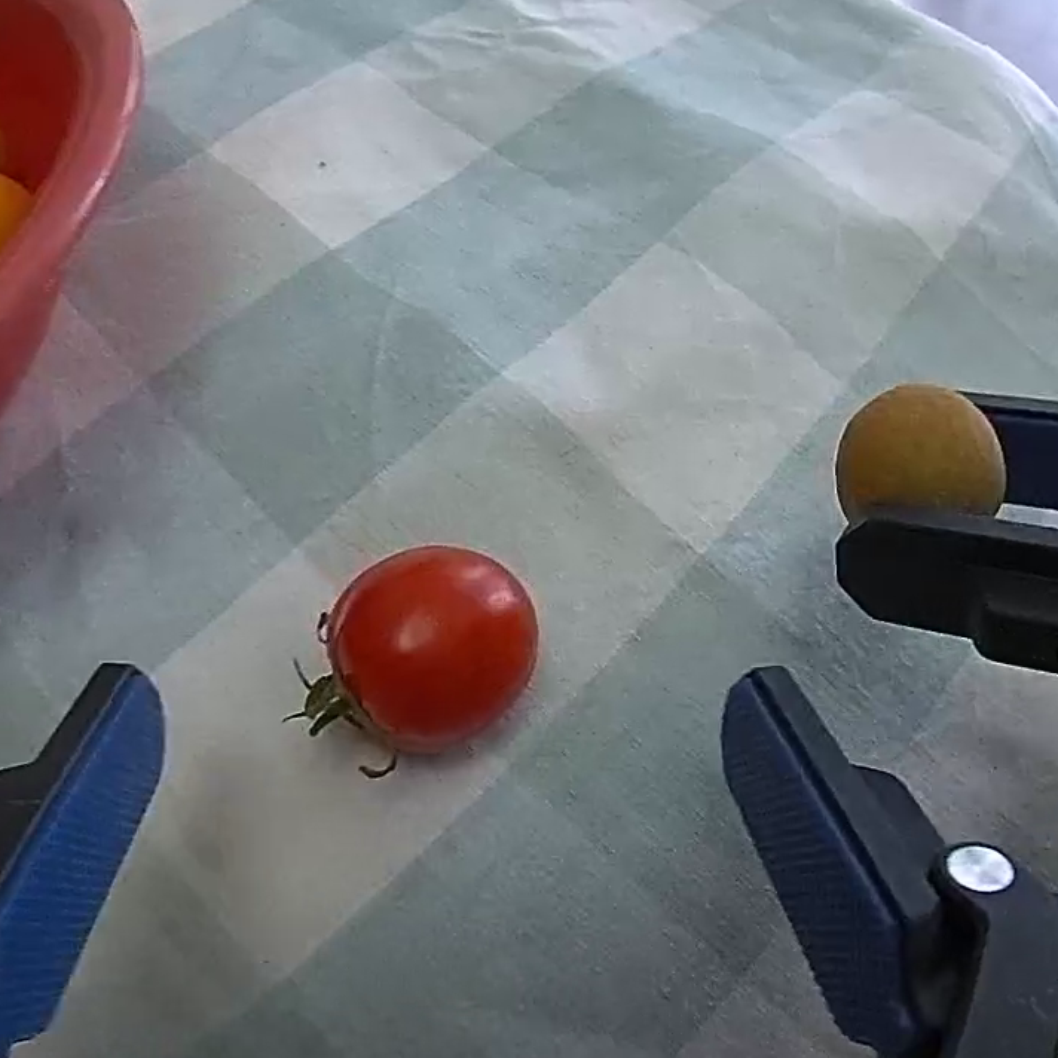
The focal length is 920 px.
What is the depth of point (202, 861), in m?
0.148
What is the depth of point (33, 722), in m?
0.160
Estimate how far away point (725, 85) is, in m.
0.264
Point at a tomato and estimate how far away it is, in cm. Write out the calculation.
Location: (428, 645)
Edges: (350, 725), (507, 569)
Span in the image = sqrt((507 - 350)^2 + (725 - 569)^2) = 221 px
Physical span ≈ 3.7 cm
Distance from the camera = focal length * physical span / span in the image = 920 * 3.7 / 221 = 15.4 cm
